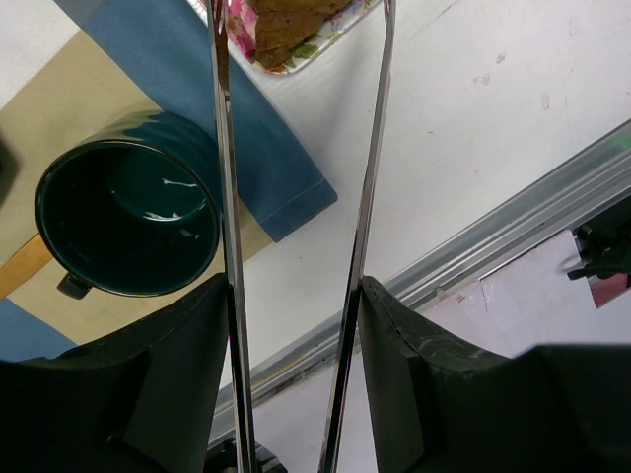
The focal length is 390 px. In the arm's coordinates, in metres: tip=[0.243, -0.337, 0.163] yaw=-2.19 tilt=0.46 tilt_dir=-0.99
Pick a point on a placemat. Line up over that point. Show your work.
Placemat: pixel (282, 171)
Going straight down, the gripper lands at: (267, 175)
Error right in the picture ~ 0.010 m
Error up in the picture ~ 0.003 m
Picture right, in the arm's axes = (cos(yaw), sin(yaw)) = (cos(-2.19), sin(-2.19)) = (-0.580, -0.814)
Picture up, in the arm's axes = (-sin(yaw), cos(yaw)) = (0.814, -0.580)
Move = error right * picture right + error up * picture up = 0.010 * (-0.580, -0.814) + 0.003 * (0.814, -0.580) = (-0.003, -0.010) m
New position = tip + move = (0.243, -0.337) + (-0.003, -0.010) = (0.240, -0.347) m
Distance to move = sqrt((-0.003)**2 + (-0.010)**2) = 0.010 m
Lined up before the move (within 0.02 m)? 0.010 < 0.02, so yes
